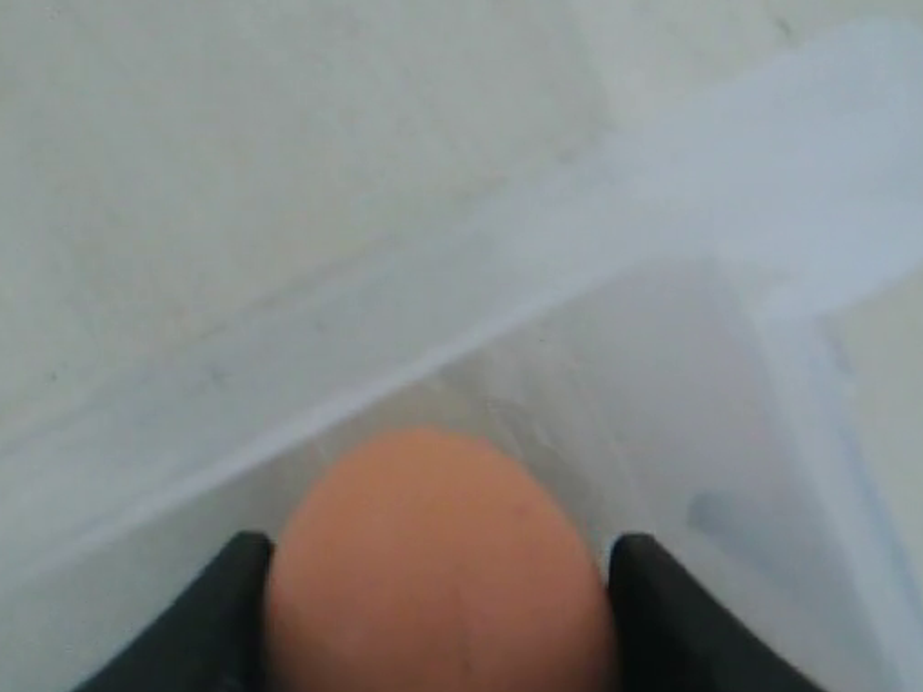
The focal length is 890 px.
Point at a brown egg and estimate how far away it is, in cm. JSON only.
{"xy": [438, 625], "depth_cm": 9.2}
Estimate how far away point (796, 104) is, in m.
0.145
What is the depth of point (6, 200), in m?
0.129
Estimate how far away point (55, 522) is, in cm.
13.2
